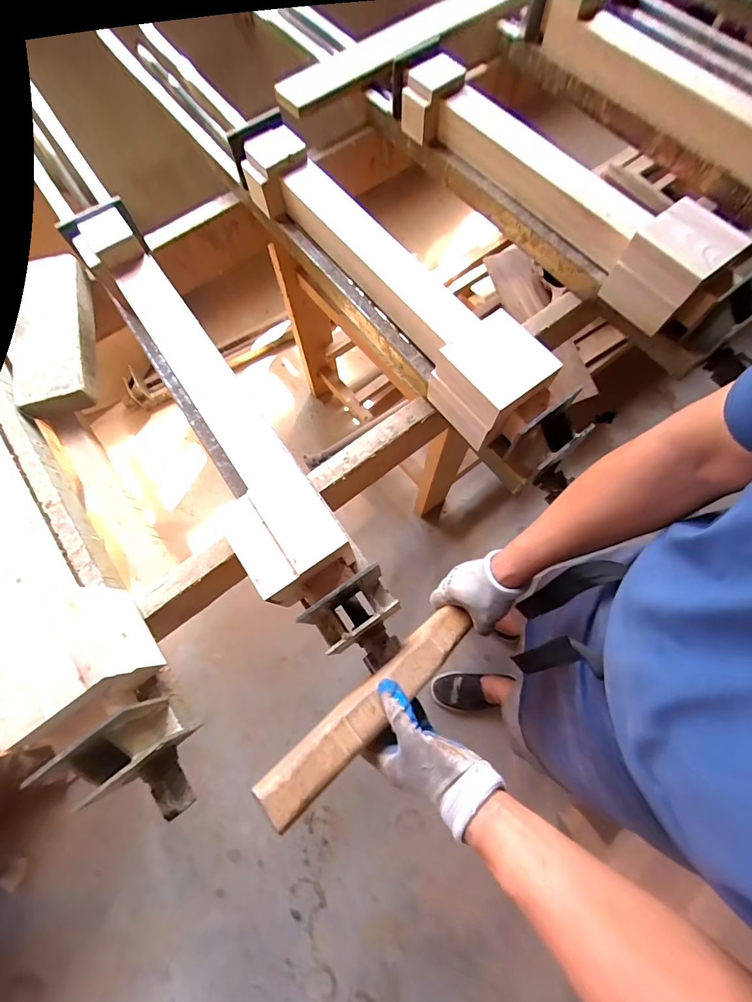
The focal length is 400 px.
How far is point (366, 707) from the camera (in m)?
0.449
